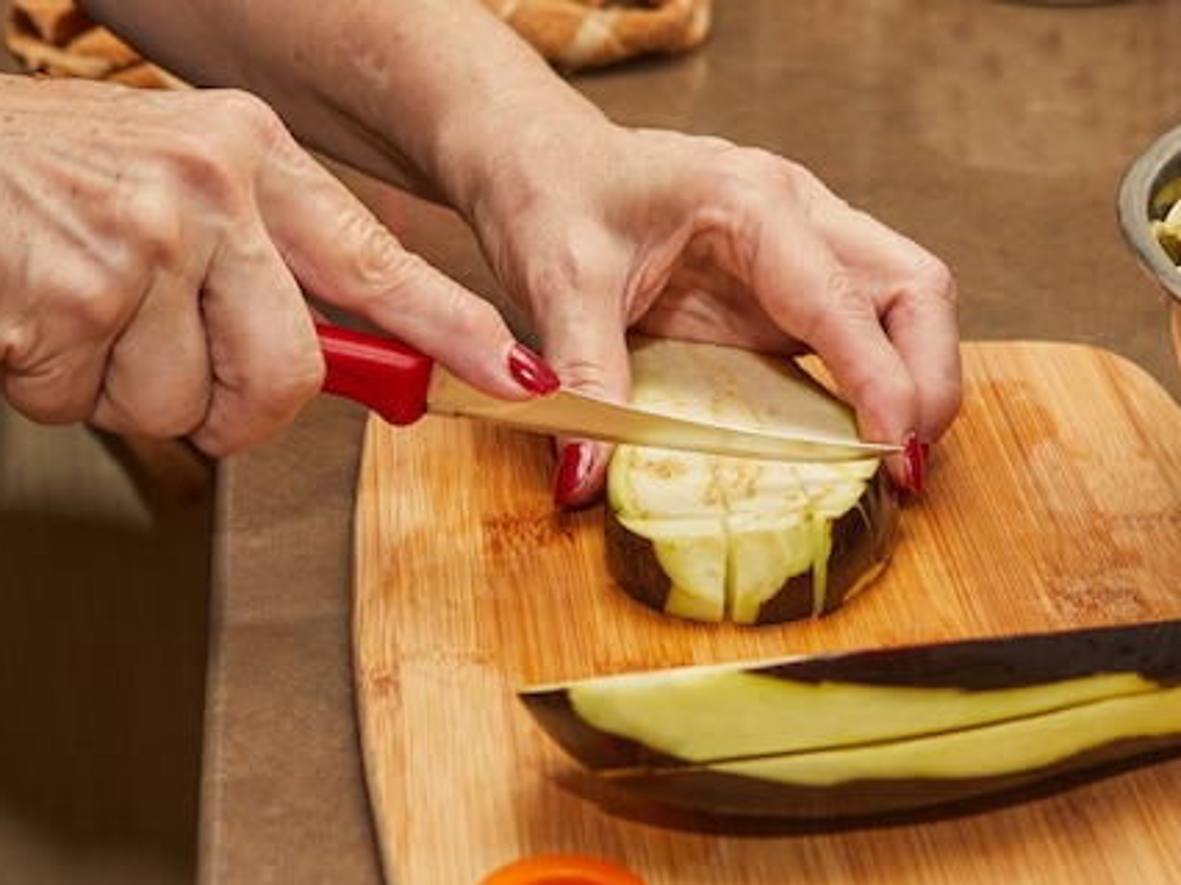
With the gripper opened to 3 cm, will the sliced eggplant round fit between the fingers? Return a boolean.
Answer: False
The sliced eggplant round at x=744, y=500 and the knife at x=555, y=411: distance? Reply in plain English.
Answer: The Euclidean distance from the sliced eggplant round at x=744, y=500 to the knife at x=555, y=411 measures 4.8 cm.
